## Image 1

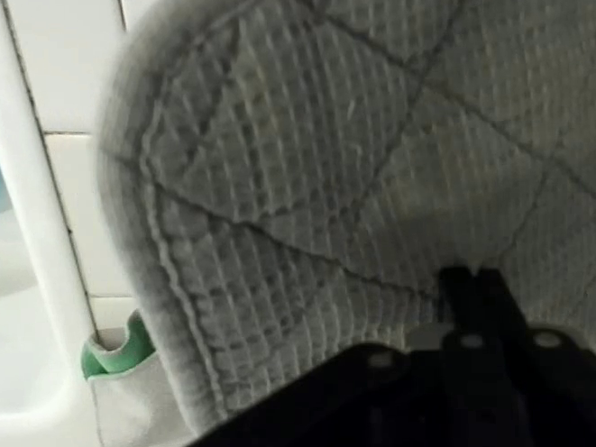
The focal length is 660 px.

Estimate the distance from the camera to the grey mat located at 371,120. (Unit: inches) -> 5.6in.
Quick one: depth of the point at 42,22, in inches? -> 13.5in.
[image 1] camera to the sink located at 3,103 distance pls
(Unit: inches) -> 14.4in.
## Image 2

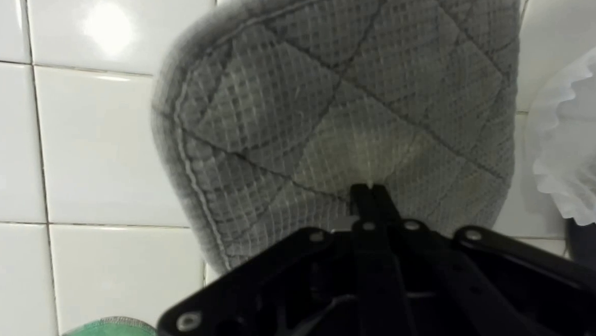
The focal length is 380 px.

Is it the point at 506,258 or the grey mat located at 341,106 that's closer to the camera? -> The point at 506,258.
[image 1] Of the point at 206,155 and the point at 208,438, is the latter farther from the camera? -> No.
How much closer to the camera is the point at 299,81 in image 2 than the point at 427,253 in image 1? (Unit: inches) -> 0.9in.
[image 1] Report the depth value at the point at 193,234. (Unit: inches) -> 5.4in.
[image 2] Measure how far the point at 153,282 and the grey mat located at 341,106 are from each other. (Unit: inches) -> 9.3in.
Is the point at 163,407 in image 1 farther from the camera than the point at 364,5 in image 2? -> Yes.
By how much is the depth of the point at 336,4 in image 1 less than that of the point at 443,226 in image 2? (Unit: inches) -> 2.5in.
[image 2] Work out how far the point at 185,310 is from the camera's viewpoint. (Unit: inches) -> 3.5in.
